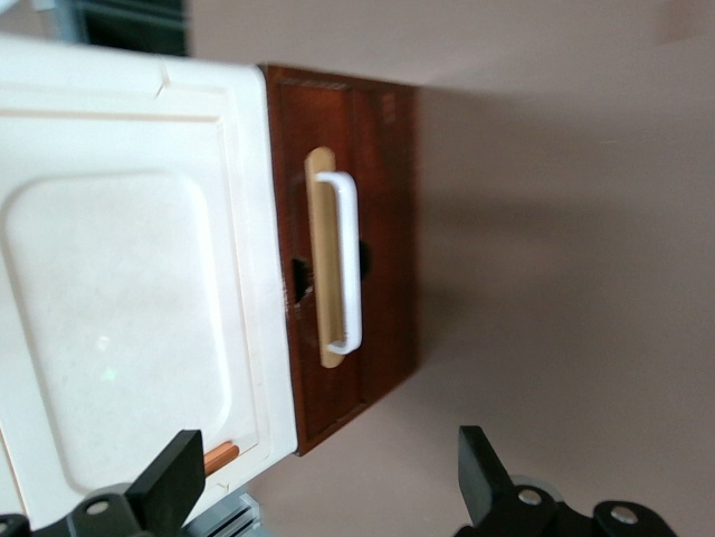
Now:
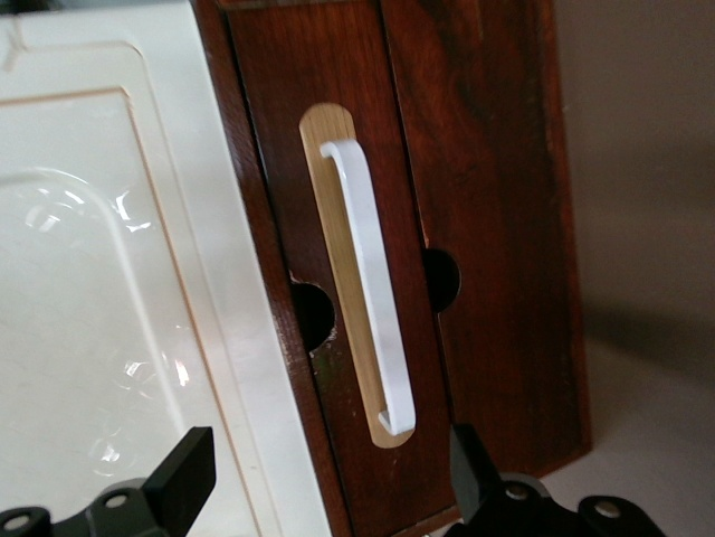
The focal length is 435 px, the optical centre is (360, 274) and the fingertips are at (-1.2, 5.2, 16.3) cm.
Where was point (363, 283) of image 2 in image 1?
[343, 257]
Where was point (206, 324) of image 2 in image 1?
[245, 281]
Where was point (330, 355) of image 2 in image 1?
[307, 305]
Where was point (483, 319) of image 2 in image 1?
[380, 286]
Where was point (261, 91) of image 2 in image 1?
[291, 134]
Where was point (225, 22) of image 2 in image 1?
[278, 88]
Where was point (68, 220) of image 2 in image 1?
[175, 203]
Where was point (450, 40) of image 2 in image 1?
[378, 120]
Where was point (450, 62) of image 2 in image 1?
[377, 132]
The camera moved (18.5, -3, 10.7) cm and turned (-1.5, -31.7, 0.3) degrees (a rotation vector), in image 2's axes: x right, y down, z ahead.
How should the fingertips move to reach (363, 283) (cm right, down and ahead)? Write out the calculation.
In image 1: (343, 257)
Lens distortion: small
With the camera's turn undone = (343, 257) rotated by (1.5, 31.7, -0.3) degrees = (606, 241)
Parallax in x = 606 - 363 = 243 px
Pixels from centre = 606 - 360 = 246 px
Depth = (focal length * move right - pixels from centre * move ahead) / parallax = (435 * 18.5 - 246 * 10.7) / 243 = (8047.5 - 2632.2) / 243 = 5415.3 / 243 = 22.3 cm
Right of the camera = (x - centre x) * depth / focal length = (363 - 360) * 22.3 / 435 = 0.2 cm
Down from the camera = (y - centre y) * depth / focal length = (283 - 274) * 22.3 / 435 = 0.5 cm
From the fingertips = (right, down, depth) - fingertips = (0.2, 0.5, 22.3) - (-1.2, 5.2, 16.3) = (1.4, -4.7, 6.0) cm
Between the fingers? no
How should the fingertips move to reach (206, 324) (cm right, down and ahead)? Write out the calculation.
In image 1: (245, 281)
Lens distortion: small
With the camera's turn undone = (245, 281) rotated by (1.5, 31.7, -0.3) degrees = (492, 269)
Parallax in x = 492 - 206 = 286 px
Pixels from centre = 492 - 360 = 132 px
Depth = (focal length * move right - pixels from centre * move ahead) / parallax = (435 * 18.5 - 132 * 10.7) / 286 = (8047.5 - 1412.4) / 286 = 6635.1 / 286 = 23.2 cm
Right of the camera = (x - centre x) * depth / focal length = (206 - 360) * 23.2 / 435 = -8.2 cm
Down from the camera = (y - centre y) * depth / focal length = (324 - 274) * 23.2 / 435 = 2.7 cm
From the fingertips = (right, down, depth) - fingertips = (-8.2, 2.7, 23.2) - (-1.2, 5.2, 16.3) = (-7.0, -2.5, 6.9) cm
Between the fingers? no
